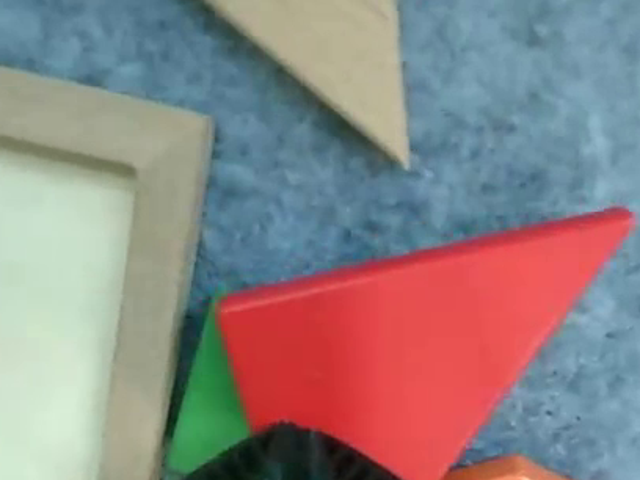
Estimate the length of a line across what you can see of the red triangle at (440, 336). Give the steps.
True size ≈ 3.4 cm
Endpoints: (421, 252), (465, 446)
Size in the image = sqrt((465 - 421)^2 + (446 - 252)^2) = 199 px
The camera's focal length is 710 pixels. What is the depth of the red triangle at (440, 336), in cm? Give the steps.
Depth = focal length * true size / size in the image = 710 * 3.4 / 199 = 12.1 cm
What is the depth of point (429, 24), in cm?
11.2
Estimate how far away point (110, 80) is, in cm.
11.7
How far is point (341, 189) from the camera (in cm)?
12.1
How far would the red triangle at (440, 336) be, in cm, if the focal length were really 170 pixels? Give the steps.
Depth = focal length * true size / size in the image = 170 * 3.4 / 199 = 2.9 cm
